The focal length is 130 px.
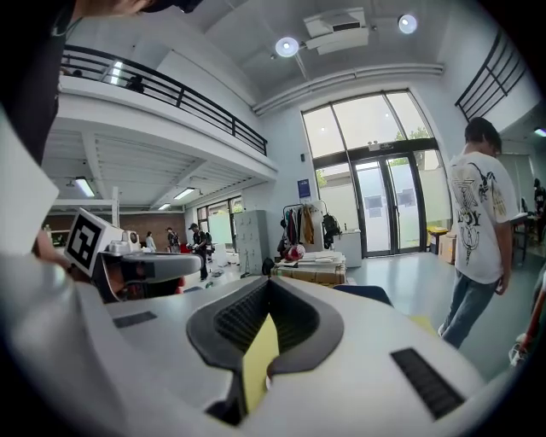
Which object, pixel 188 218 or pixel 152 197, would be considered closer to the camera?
pixel 152 197

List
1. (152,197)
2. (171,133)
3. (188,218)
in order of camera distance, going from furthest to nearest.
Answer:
(188,218) → (152,197) → (171,133)

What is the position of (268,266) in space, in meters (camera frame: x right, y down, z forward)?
(-0.073, 1.021, 2.456)

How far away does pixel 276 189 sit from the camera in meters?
3.586

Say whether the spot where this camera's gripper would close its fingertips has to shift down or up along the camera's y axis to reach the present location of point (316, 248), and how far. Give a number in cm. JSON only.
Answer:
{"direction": "down", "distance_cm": 72.5}

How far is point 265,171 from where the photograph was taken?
3.128 meters

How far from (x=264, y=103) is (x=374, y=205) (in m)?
4.194

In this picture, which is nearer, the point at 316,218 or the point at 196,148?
the point at 196,148

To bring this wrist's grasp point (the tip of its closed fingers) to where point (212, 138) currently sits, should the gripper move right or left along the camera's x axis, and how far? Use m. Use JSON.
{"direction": "left", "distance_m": 0.980}

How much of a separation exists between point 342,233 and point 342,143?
7.615ft

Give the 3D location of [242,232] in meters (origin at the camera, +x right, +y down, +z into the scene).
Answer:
(-0.853, 0.500, 3.677)

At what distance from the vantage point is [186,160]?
2267 mm

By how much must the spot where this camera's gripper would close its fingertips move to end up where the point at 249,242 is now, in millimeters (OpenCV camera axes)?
(-627, 721, 3450)

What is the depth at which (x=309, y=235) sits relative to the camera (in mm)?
2579

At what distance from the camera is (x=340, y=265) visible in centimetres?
192.5

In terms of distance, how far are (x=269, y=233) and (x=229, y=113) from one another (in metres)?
3.261

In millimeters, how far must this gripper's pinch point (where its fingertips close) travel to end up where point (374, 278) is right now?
2645

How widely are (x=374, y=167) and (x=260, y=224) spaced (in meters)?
3.297

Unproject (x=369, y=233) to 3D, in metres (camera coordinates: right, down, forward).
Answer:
(2.366, 0.436, 2.663)

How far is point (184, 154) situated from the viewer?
2.043 meters

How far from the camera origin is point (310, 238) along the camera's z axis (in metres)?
2.644

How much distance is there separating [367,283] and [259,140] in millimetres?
4280

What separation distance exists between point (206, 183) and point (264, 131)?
2520 mm

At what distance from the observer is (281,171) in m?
3.496

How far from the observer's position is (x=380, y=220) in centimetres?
253.7

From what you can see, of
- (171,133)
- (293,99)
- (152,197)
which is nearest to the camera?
(171,133)

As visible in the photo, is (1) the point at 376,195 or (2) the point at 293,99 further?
(2) the point at 293,99
